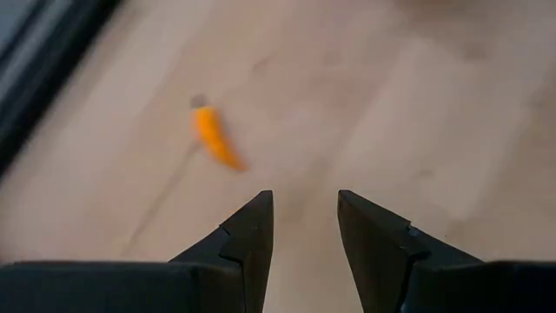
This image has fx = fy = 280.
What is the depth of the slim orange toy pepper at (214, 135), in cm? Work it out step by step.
Actual size ≈ 6.2 cm
Edge pixels: (193, 97), (232, 169)
Apparent size = √((232 − 193)² + (169 − 97)²) = 82 px
Distance = focal length × actual size ÷ apparent size = 280 × 6.2 ÷ 82 = 21.2 cm
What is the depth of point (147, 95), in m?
0.213
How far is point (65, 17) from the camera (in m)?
0.206
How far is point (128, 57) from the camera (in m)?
0.218
